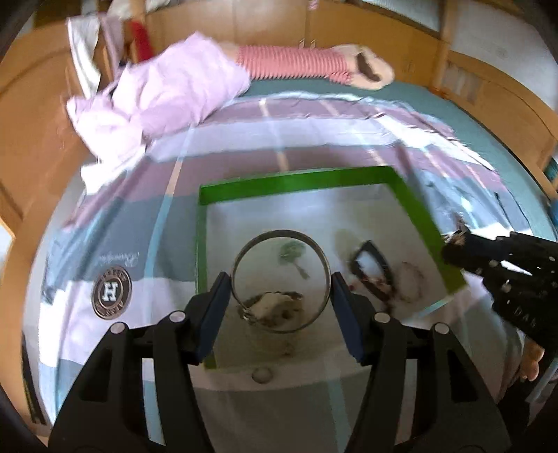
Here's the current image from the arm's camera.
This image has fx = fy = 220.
<question>Tell me the distance from the camera to point 302,388. Use a full sentence.</question>
<answer>The camera sees point 302,388 at a depth of 16.7 centimetres.</answer>
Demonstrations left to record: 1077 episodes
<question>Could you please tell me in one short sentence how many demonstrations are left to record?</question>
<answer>There are 1077 episodes left to record.</answer>
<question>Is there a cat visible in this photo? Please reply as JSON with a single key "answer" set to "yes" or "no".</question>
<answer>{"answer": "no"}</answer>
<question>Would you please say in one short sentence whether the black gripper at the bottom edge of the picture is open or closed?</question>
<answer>The gripper is open.</answer>
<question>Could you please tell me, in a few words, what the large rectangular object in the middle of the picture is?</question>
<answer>A green-rimmed tray</answer>
<question>Please identify which of point 203,68 and the green-rimmed tray at pixel 296,179 is nearest the camera. Use a full sentence.</question>
<answer>When point 203,68 and the green-rimmed tray at pixel 296,179 are compared by distance to the camera, the closer is the green-rimmed tray at pixel 296,179.</answer>
